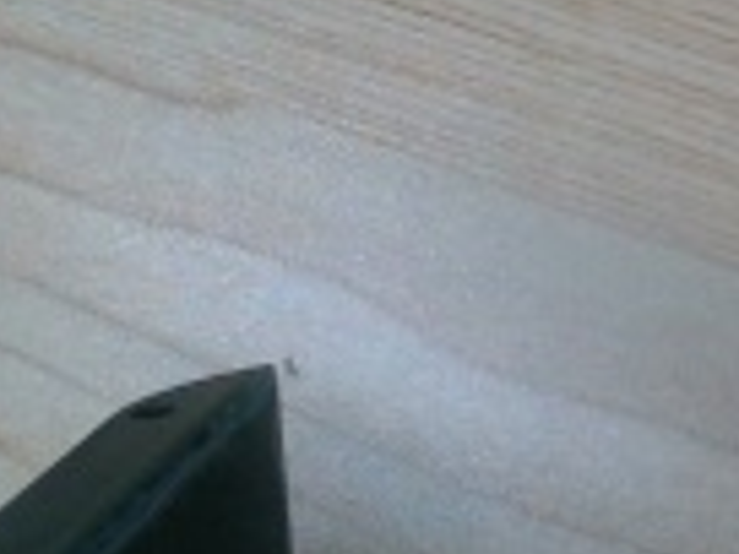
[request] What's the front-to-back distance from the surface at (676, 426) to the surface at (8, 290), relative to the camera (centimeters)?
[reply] 2.3cm
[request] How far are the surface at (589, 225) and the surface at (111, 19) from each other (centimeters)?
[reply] 6.3cm
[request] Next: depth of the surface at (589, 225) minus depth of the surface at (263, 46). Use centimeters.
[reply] -2.2cm
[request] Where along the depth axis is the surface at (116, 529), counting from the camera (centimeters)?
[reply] 7.1cm
